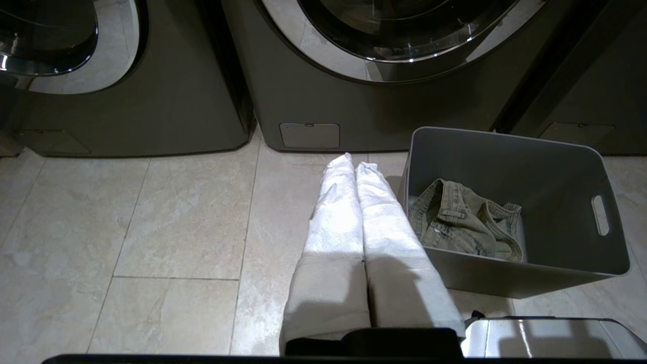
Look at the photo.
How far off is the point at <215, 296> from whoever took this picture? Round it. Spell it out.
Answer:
Thirty-one inches
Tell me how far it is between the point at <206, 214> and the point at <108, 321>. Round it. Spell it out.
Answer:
Thirteen inches
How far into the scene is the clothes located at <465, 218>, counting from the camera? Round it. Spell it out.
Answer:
Thirty inches
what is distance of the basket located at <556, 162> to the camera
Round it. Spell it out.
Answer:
Twenty-seven inches
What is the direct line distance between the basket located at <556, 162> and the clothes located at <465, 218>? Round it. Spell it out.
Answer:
Eight inches
